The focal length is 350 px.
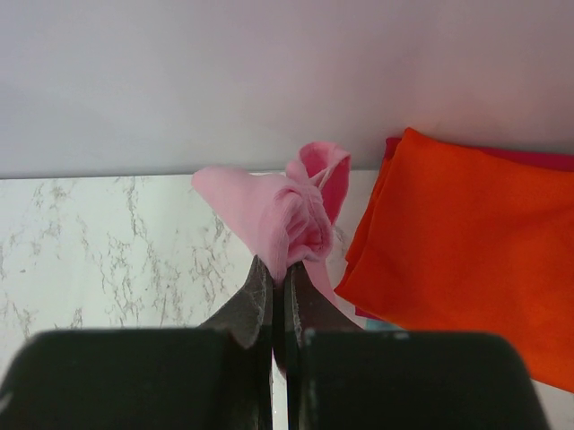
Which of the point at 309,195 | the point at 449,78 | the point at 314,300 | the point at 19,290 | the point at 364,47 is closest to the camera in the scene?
the point at 314,300

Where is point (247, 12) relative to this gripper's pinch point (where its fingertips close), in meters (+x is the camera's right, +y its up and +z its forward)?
(-0.025, 0.167, 0.102)

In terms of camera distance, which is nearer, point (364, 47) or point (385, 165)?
point (364, 47)

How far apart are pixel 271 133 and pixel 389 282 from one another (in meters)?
0.218

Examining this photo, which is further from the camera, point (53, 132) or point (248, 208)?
point (53, 132)

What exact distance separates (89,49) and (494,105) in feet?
1.219

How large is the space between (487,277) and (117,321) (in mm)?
488

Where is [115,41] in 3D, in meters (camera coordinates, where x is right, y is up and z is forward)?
(-0.143, 0.146, 0.291)

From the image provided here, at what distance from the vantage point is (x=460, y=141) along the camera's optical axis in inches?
15.61

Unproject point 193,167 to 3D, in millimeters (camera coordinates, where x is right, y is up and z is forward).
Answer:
(-144, 75, 548)

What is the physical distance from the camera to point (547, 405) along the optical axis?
1.078ft

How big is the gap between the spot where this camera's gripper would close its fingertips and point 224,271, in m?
0.356

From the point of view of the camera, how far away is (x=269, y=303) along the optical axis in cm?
9.5

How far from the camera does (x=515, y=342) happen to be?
0.319 m

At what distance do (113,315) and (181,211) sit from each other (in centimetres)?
18.5

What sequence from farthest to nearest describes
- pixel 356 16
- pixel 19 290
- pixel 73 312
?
pixel 19 290 → pixel 73 312 → pixel 356 16

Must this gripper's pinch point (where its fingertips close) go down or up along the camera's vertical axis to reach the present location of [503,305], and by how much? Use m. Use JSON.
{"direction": "down", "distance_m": 0.062}

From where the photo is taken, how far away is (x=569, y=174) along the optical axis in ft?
1.106

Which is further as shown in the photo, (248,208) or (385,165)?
(385,165)

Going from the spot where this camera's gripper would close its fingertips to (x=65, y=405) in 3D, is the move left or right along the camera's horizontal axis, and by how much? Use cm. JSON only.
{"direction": "left", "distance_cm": 1.7}

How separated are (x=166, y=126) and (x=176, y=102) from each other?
0.212ft

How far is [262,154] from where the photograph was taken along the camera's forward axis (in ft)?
1.580

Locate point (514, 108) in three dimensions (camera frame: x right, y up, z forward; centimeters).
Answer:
(21.6, 10.1, 32.8)

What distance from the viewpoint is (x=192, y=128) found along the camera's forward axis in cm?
42.6

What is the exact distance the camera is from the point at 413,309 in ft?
1.161

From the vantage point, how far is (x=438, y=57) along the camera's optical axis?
0.275 metres
